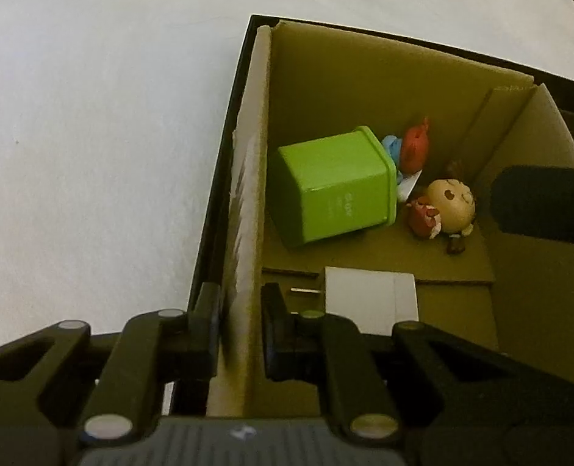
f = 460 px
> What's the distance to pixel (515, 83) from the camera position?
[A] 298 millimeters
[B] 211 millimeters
[B] 211 millimeters
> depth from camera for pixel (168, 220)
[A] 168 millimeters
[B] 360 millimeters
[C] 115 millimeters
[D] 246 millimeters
[D] 246 millimeters
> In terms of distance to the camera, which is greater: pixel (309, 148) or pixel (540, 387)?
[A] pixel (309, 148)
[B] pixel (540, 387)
[A] pixel (309, 148)
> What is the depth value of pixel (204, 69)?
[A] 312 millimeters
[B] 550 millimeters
[A] 312 millimeters
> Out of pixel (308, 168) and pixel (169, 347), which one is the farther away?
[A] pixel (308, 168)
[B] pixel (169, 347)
[A] pixel (308, 168)
